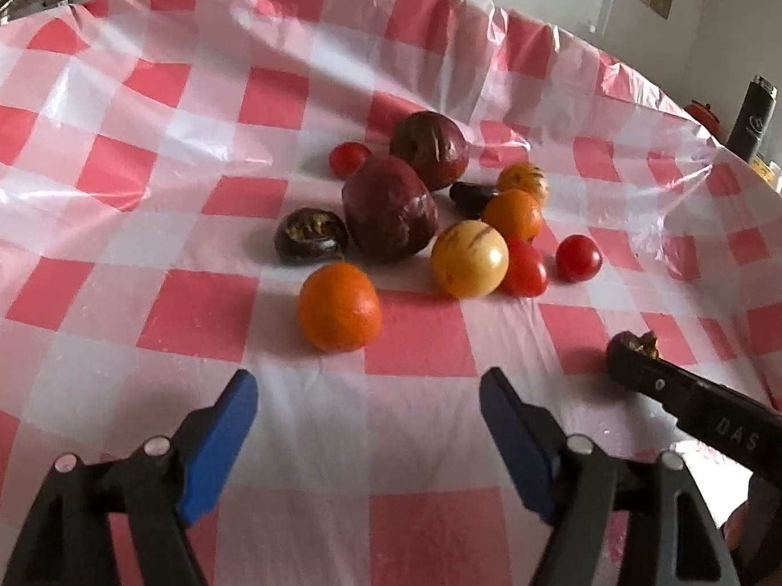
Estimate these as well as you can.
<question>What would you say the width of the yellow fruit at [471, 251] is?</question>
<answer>I'd put it at 0.043 m.</answer>
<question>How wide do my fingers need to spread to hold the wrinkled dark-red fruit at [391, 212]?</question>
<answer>Somewhere near 0.050 m.</answer>
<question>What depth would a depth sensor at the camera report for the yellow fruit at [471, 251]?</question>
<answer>It's about 0.174 m away.</answer>
